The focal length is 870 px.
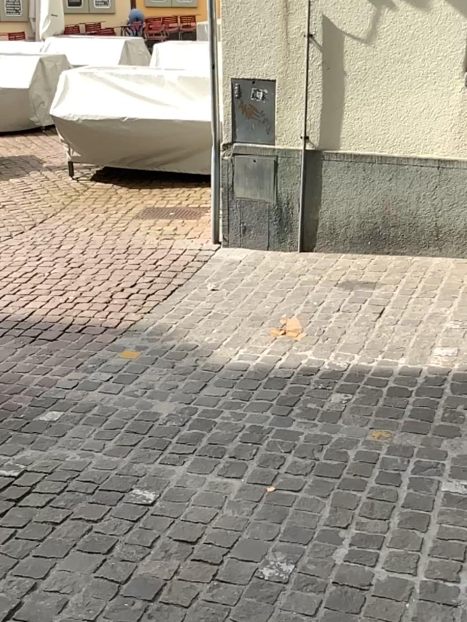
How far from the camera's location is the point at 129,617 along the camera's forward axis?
2.35 metres

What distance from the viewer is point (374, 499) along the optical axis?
9.64ft

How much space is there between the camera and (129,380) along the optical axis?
4.03m

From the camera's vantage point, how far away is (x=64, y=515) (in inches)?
115

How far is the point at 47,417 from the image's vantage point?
3.70 metres

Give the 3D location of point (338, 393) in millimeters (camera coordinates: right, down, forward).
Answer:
(458, 361, 3785)

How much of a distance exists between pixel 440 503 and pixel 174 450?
1.04 m

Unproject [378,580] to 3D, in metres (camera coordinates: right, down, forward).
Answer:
(0.42, 0.79, 2.49)

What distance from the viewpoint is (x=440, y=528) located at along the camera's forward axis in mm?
2746

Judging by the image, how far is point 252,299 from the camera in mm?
4998

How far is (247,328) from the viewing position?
4566 mm

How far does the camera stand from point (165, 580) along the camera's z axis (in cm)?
252

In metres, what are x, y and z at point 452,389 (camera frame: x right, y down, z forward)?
(0.96, 0.34, 3.77)
